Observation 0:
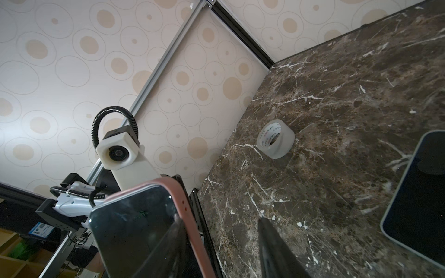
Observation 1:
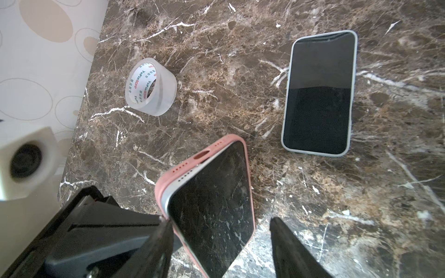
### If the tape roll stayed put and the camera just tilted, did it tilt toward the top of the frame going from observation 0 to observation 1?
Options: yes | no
no

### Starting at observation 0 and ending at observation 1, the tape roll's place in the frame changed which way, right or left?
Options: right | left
left

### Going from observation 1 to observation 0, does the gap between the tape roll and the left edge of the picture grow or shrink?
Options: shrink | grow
grow

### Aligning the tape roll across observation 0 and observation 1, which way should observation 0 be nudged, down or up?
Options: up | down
up

